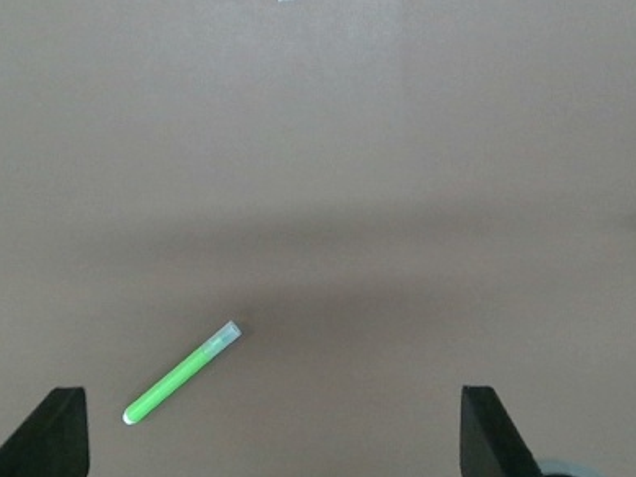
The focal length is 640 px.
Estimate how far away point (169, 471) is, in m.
0.585
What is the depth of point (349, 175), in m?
0.550
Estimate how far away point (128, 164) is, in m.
0.548
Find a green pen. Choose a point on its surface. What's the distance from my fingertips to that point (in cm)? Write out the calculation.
Where the fingertips would meet: pixel (275, 400), depth ≈ 16.4 cm
Green pen: pixel (221, 340), depth ≈ 56.2 cm
Forward = object depth - fingertip depth = 56.2 - 16.4 = 39.8 cm
Right of the fingertips ≈ -7.3 cm
Down from the fingertips ≈ 9.7 cm
Total distance = sqrt(forward^2 + right^2 + down^2) = sqrt(39.8^2 + (-7.3)^2 + 9.7^2) = 41.6 cm
